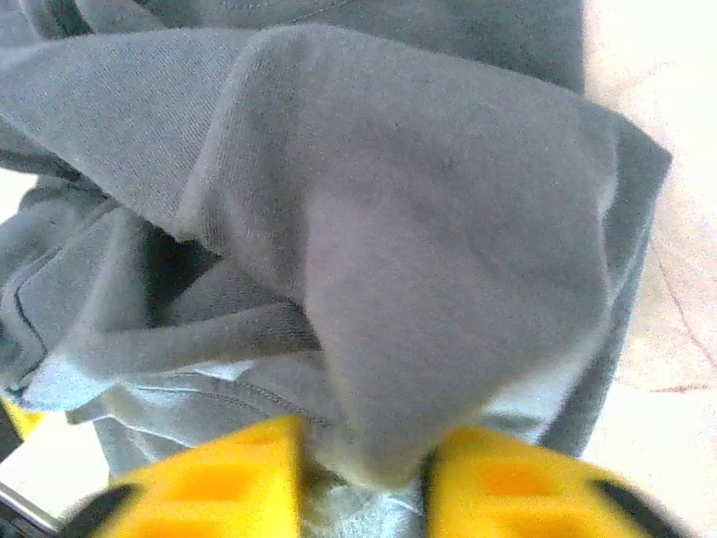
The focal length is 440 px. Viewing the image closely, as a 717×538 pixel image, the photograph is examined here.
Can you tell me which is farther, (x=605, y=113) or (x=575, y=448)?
(x=575, y=448)

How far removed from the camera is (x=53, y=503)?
34.3 centimetres

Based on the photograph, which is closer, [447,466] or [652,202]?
[447,466]

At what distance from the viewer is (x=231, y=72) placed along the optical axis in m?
0.105

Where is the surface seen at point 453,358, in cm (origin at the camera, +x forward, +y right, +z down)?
(8.1, 1.8, 1.6)

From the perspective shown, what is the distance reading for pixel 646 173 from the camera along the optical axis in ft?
0.332

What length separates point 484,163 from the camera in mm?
94

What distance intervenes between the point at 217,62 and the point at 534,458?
111mm

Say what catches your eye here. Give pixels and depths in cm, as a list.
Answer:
- t-shirt (426, 201): 9.6 cm

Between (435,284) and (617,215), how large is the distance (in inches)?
2.09

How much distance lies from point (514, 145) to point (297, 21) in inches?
3.02

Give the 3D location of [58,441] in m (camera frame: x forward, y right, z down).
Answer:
(0.304, -0.206, 0.119)

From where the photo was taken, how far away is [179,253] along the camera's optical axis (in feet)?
0.448

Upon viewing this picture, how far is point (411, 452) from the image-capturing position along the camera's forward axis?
80 mm

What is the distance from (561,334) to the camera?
0.298 ft

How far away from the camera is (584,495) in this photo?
0.060 m

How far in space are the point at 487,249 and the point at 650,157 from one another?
46mm

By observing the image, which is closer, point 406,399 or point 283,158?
point 406,399
